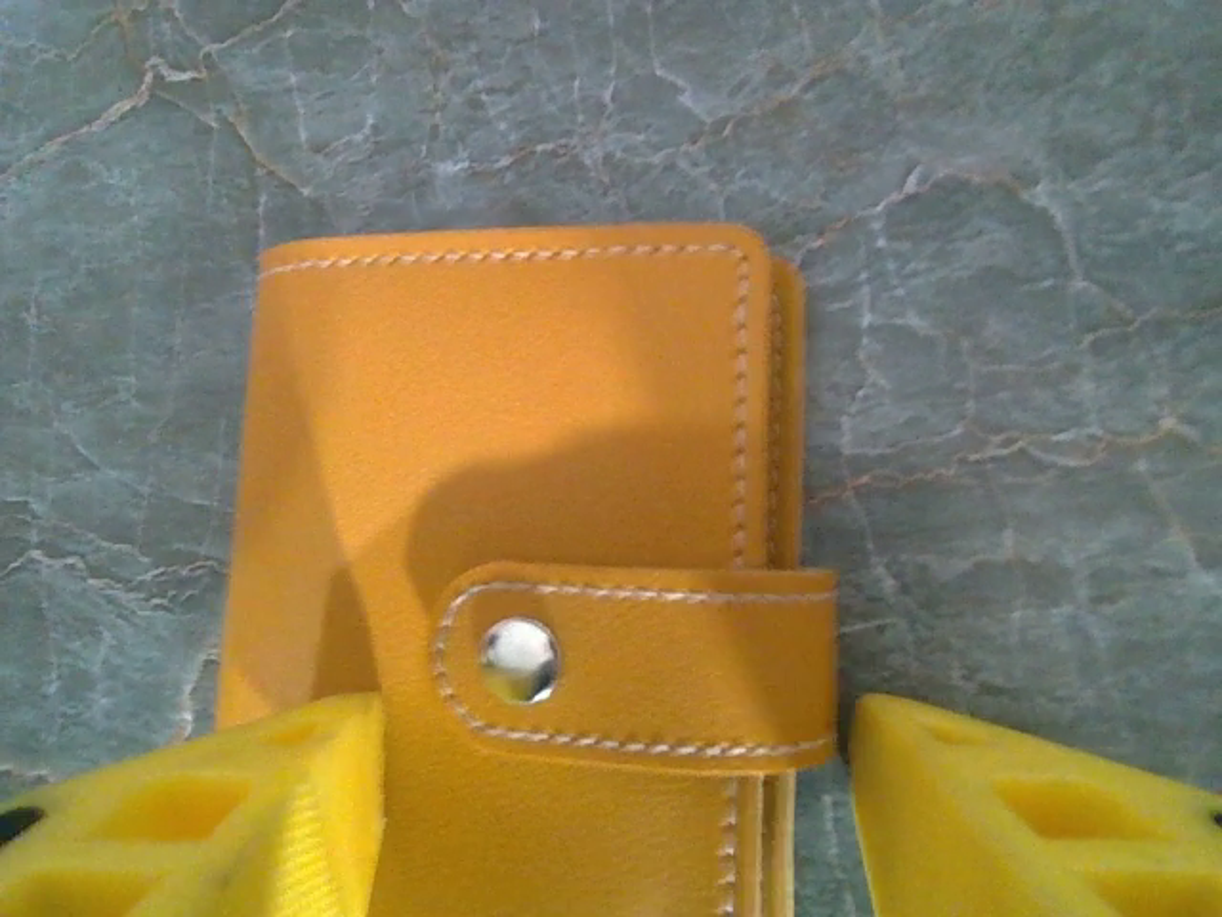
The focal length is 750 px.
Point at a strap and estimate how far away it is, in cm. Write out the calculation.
Position in the image: (694, 669)
Opposite edges: (432, 664), (833, 672)
Apparent size = sqrt((833 - 432)^2 + (672 - 664)^2) = 401 px
True size: about 4.5 cm
Depth = focal length * true size / apparent size = 750 * 4.5 / 401 = 8.4 cm
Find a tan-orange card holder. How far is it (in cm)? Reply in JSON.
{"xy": [520, 495], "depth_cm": 9.0}
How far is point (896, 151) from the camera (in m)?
0.101
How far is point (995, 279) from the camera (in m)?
0.096
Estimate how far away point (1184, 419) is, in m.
0.089
